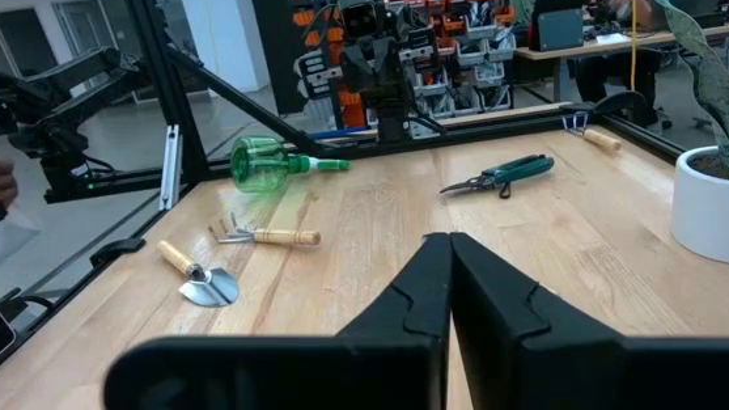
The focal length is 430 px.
Input: How much approach distance remains between the fingertips and the pale wooden handle @ 285,237? Round it. Tell me briefly.
Output: That'd be 0.34 metres.
Input: how much do we shift the wrist sideways to center the fingers on the pale wooden handle @ 285,237
Round it. Tell me briefly.
Output: 0.15 metres to the left, more or less.
